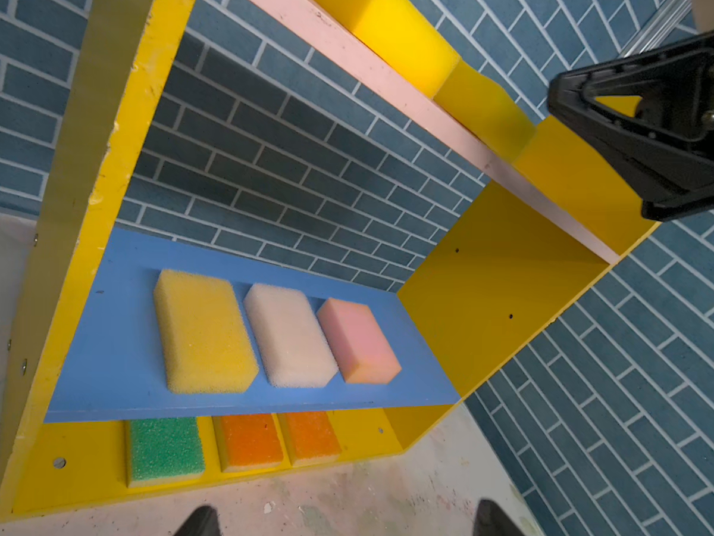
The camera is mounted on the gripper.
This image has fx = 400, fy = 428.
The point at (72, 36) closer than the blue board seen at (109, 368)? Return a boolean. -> false
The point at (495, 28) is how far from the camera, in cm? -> 68.5
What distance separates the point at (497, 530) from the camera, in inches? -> 3.1
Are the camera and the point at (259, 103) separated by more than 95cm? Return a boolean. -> false
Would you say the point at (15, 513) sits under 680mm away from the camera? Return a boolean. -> true
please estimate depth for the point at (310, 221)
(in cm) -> 76.8
